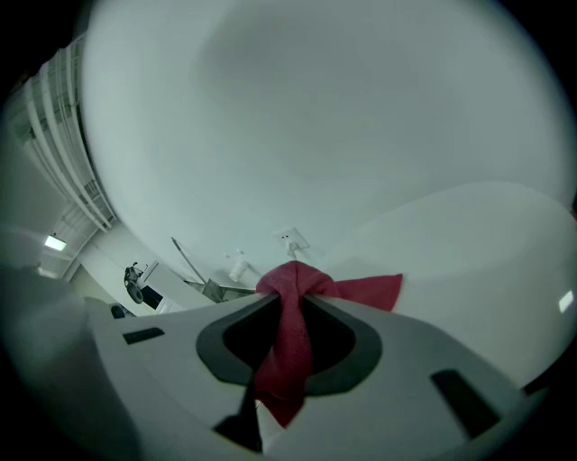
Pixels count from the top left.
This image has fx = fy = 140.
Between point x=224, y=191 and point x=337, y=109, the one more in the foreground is point x=337, y=109.
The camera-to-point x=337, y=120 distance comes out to 0.168 m.
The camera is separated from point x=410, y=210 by 0.127 m.
